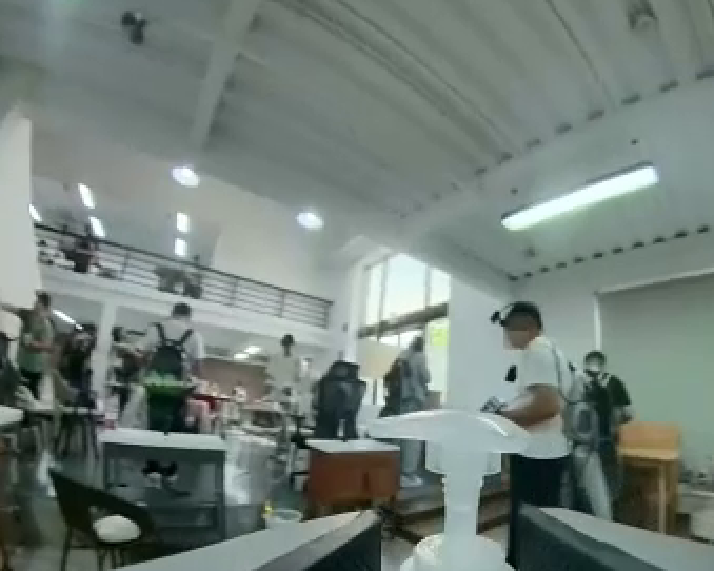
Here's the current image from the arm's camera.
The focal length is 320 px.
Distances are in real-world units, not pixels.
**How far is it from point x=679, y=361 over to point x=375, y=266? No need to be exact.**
5.8 metres

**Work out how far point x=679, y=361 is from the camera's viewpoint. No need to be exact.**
2.1 metres

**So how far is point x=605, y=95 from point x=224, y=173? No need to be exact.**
2.7 metres

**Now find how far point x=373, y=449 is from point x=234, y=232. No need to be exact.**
6.6 metres

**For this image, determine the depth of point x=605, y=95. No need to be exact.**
1.5 metres

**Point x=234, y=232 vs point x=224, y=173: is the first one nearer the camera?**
No

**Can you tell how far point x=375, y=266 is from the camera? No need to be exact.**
7.1 metres

